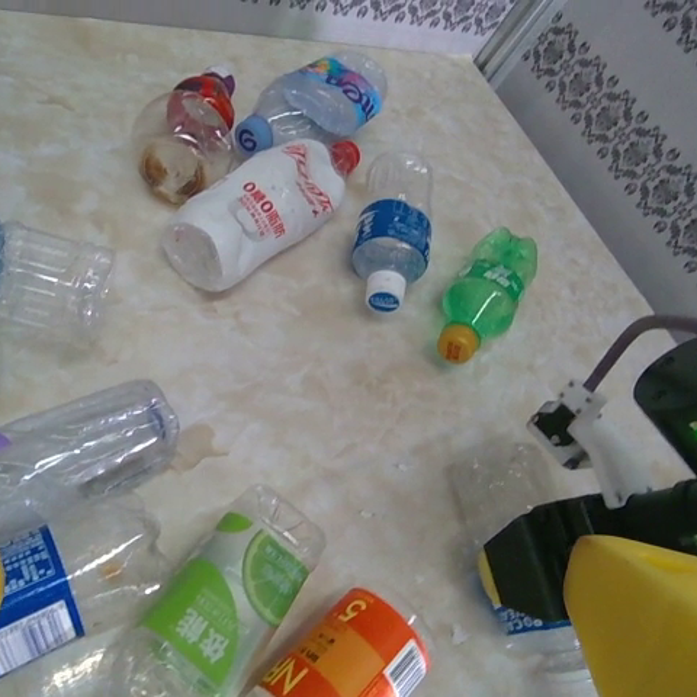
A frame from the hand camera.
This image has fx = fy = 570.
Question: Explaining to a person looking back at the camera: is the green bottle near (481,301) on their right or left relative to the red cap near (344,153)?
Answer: left

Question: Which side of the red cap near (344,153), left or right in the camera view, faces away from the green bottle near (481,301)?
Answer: left

